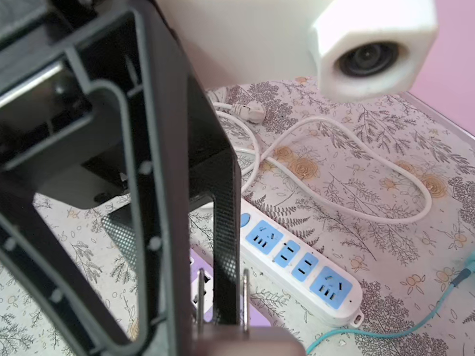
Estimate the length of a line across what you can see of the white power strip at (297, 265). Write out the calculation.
Real size ≈ 5.4 cm
Opposite edges: (282, 286), (311, 248)
Apparent size = √((311 − 282)² + (286 − 248)²) = 48 px
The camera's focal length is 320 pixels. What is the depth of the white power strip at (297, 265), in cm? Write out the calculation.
Distance = focal length × real size / apparent size = 320 × 5.4 / 48 = 36.0 cm
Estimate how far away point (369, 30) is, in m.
0.10
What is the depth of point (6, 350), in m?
0.36
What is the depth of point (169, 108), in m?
0.07
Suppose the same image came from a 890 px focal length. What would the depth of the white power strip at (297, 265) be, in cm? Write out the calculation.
Distance = focal length × real size / apparent size = 890 × 5.4 / 48 = 100.1 cm
